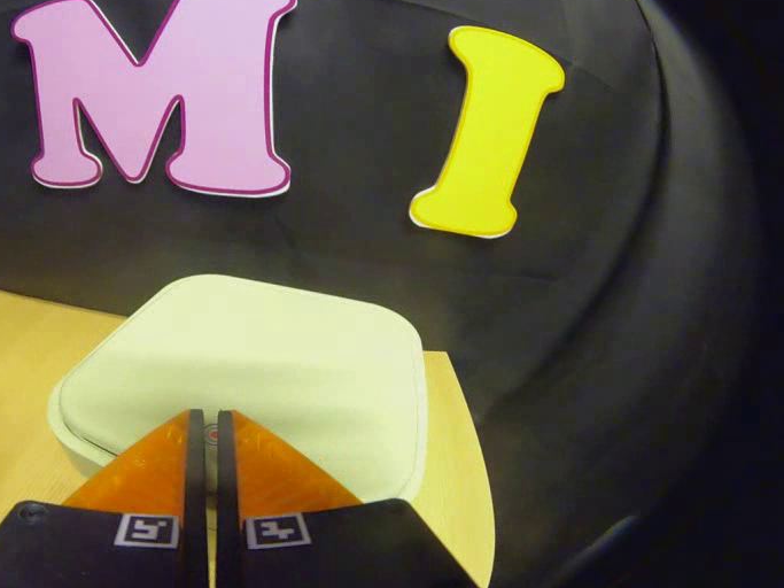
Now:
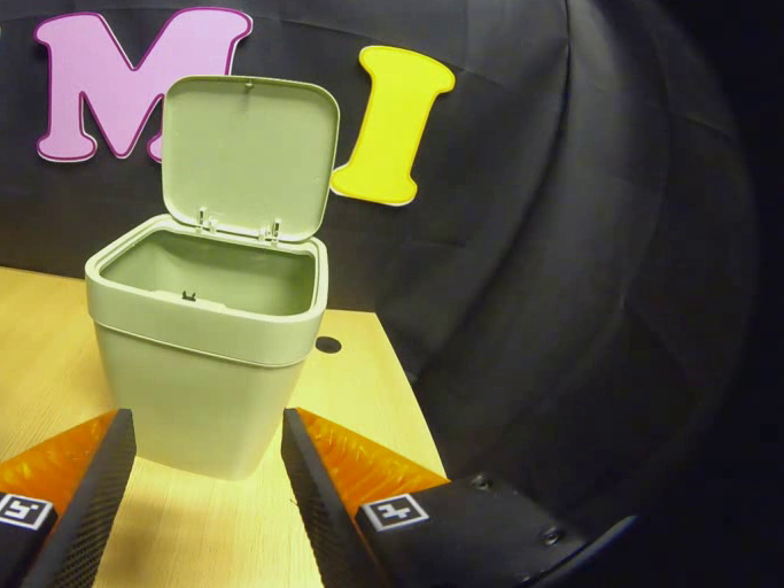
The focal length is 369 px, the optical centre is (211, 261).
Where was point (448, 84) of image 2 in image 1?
[557, 81]
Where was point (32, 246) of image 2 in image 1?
[48, 275]
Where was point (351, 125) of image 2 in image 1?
[440, 134]
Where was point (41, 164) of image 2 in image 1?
[40, 191]
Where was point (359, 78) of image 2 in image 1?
[450, 70]
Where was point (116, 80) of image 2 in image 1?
[117, 81]
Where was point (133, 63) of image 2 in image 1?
[137, 57]
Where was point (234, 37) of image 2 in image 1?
[273, 13]
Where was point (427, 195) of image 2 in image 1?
[523, 224]
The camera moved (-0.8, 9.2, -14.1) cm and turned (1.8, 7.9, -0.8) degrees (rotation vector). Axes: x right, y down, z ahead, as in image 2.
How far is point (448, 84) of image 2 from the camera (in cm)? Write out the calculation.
In image 1: (557, 81)
Lens distortion: too large to triangulate
Depth by eye ~ 42.2 cm
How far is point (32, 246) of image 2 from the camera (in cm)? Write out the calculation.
In image 1: (48, 275)
Lens distortion: too large to triangulate
Depth by eye ~ 76.2 cm
